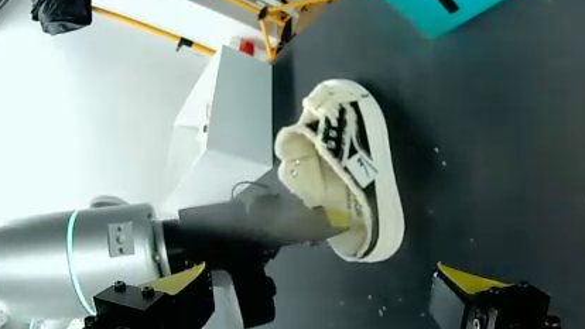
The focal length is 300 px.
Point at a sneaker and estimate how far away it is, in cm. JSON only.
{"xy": [332, 153], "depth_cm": 30.7}
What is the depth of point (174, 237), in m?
0.225
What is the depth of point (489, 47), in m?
0.276
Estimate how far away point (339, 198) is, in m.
0.330
